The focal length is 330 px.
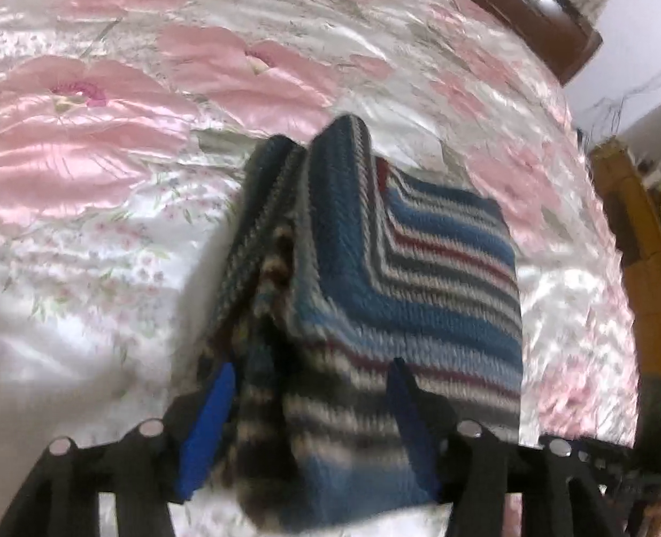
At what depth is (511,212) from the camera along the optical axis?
18.74 inches

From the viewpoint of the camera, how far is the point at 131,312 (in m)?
0.158

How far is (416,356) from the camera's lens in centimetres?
17.8

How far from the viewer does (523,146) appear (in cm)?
64.1

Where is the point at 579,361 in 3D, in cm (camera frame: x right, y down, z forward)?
(42.6, 14.8, 41.9)

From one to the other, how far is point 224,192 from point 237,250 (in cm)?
5.0

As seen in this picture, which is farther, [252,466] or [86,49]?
[86,49]

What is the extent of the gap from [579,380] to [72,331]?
631mm

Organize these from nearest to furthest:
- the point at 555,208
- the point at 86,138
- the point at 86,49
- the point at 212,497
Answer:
the point at 212,497, the point at 86,138, the point at 86,49, the point at 555,208

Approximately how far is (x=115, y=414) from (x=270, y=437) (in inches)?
3.31

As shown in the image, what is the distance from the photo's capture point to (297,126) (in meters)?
0.293

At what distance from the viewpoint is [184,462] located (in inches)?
2.52

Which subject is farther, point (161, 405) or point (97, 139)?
point (97, 139)

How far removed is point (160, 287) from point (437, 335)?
0.168 m

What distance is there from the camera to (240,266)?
0.193m

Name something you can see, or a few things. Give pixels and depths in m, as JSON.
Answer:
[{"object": "shiny pink floral satin bedspread", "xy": [68, 160], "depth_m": 0.161}]

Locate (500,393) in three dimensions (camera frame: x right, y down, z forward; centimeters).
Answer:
(12.0, 8.5, 19.4)

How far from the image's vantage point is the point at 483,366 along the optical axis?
194 mm
